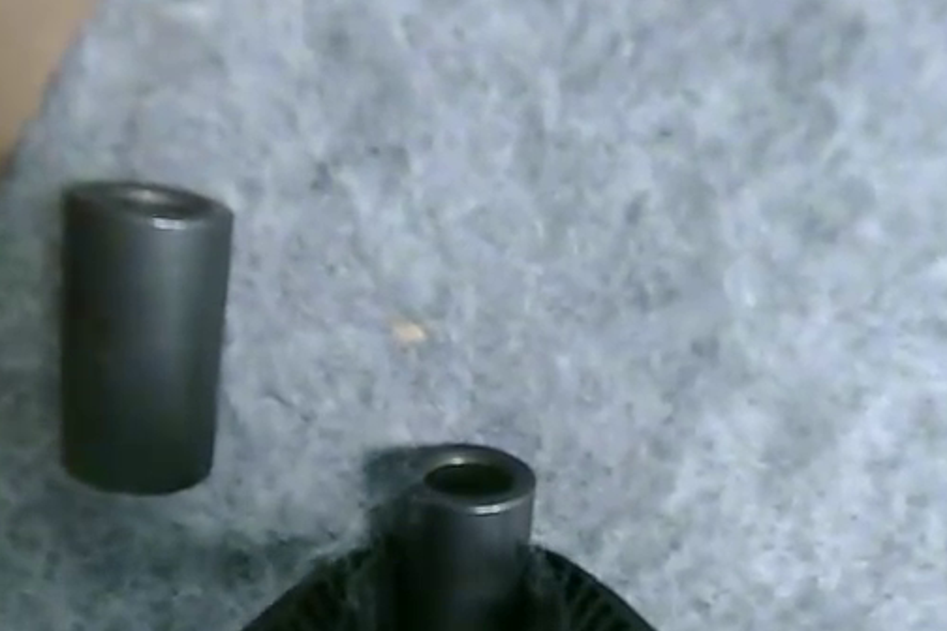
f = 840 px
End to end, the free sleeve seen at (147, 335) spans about 1.7 inches.
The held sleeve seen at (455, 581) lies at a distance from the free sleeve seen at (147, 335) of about 2.1 inches.
